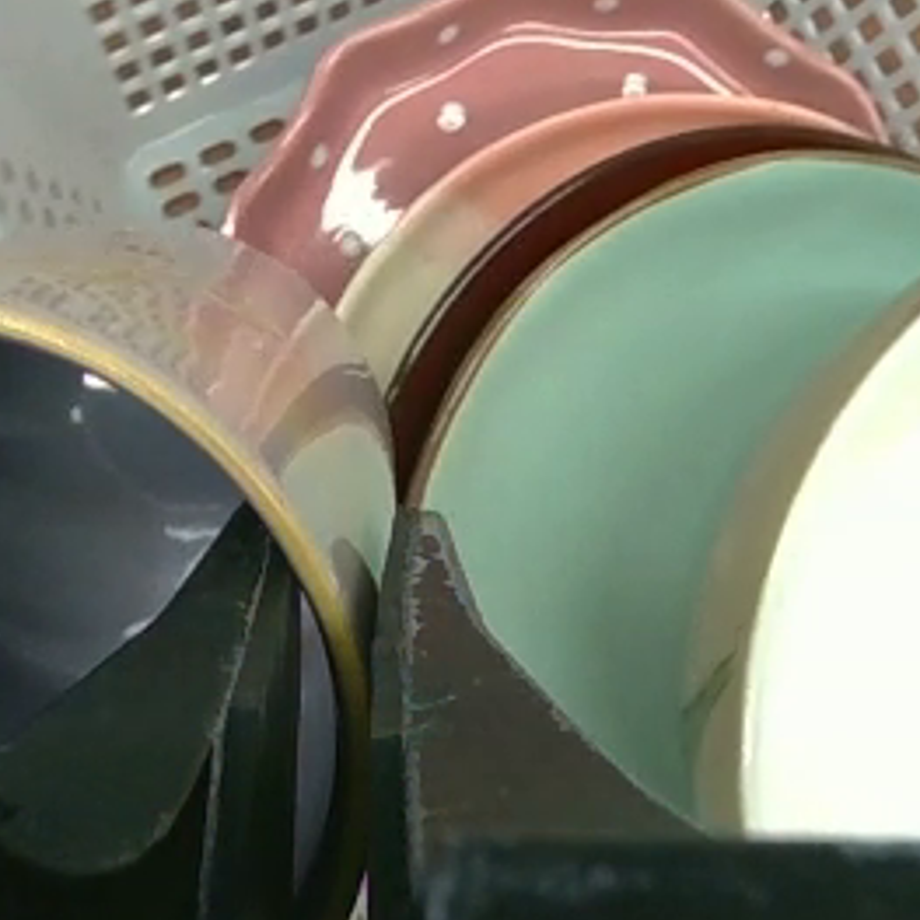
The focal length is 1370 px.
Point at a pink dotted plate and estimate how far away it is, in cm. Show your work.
Position in the image: (543, 36)
Opposite edges: (248, 182), (777, 24)
Size in pixels = √((777 - 248)² + (182 - 24)²) = 552 px
True size ≈ 14.5 cm
Distance from the camera = focal length · true size / size in pixels = 1370 · 14.5 / 552 = 36.0 cm
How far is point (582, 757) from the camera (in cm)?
8.1
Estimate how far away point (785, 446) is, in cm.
23.0
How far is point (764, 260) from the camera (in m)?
0.301
